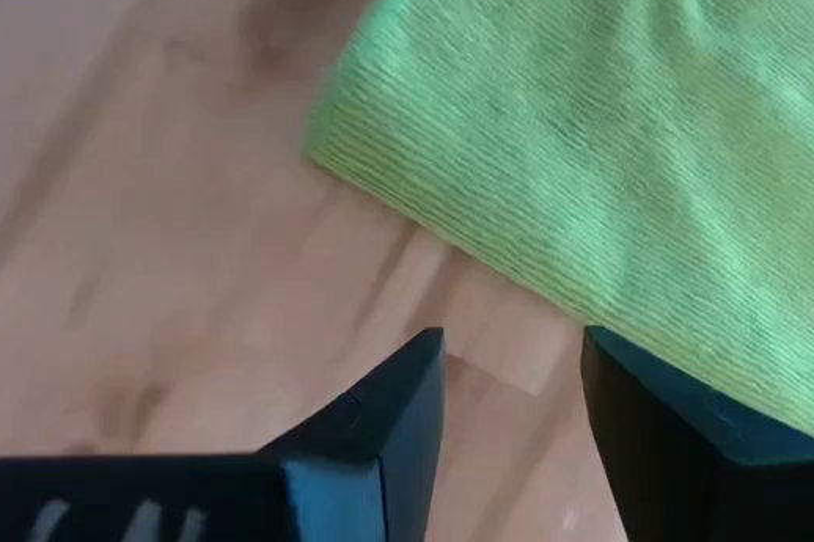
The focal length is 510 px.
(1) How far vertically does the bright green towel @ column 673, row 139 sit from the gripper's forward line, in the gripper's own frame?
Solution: 37 mm up.
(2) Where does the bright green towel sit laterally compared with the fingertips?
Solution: 51 mm to the right.
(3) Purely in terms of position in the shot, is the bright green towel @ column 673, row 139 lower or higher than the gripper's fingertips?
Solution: Higher.
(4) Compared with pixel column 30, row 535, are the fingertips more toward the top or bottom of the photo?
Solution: Top.
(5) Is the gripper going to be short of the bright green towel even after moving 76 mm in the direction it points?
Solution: No.
